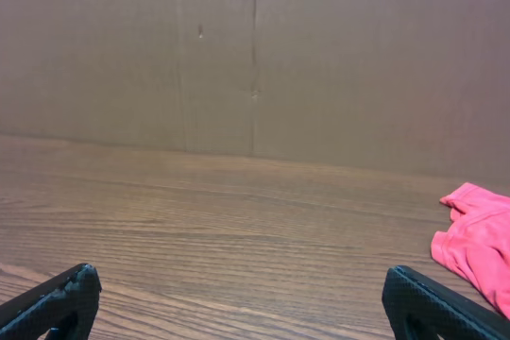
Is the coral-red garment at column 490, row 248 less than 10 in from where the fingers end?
nope
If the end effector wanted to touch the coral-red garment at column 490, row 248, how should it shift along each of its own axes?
right 11.9 in, down 6.7 in, forward 8.9 in
